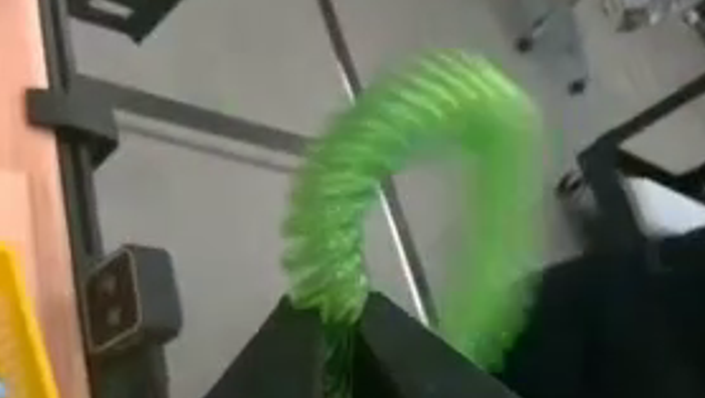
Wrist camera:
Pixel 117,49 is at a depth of 73.7 in.
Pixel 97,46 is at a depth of 71.9 in.
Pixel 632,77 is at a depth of 151.8 in.
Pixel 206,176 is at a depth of 73.3 in.
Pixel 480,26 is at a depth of 136.7 in.
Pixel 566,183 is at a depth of 120.9 in.
